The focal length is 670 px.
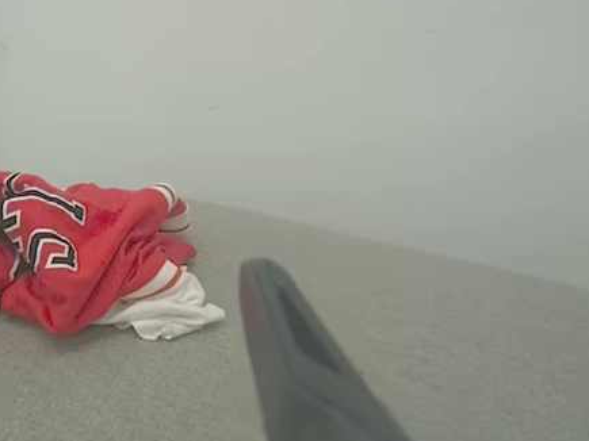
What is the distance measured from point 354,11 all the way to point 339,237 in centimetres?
27.5

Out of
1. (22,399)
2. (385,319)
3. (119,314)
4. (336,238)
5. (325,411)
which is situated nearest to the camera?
(325,411)

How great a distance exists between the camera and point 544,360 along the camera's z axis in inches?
16.50

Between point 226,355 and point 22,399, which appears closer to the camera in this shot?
point 22,399

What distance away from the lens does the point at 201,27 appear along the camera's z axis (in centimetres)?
74.2

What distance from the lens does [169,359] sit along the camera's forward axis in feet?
1.175

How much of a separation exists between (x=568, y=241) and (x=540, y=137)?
4.34 inches

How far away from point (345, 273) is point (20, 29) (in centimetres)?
55.4

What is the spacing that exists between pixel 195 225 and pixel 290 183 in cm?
25.0

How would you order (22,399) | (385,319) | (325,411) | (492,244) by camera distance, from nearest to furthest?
(325,411) < (22,399) < (385,319) < (492,244)

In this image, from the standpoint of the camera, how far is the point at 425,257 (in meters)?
0.540

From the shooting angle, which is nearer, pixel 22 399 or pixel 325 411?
pixel 325 411

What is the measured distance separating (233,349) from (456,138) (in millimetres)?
427

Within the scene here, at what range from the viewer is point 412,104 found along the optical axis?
2.375 feet

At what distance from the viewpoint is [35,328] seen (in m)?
0.366

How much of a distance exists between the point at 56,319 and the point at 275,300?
0.887ft

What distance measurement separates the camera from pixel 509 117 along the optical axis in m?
0.710

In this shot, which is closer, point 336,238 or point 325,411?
point 325,411

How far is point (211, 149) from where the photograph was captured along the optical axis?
78.5 centimetres

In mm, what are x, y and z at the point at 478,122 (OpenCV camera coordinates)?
(178, -97, 716)

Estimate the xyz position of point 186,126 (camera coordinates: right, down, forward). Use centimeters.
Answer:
(-12.8, -11.2, 78.3)

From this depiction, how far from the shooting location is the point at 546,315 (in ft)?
1.559

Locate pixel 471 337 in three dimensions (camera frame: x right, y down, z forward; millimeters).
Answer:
(104, 71, 432)
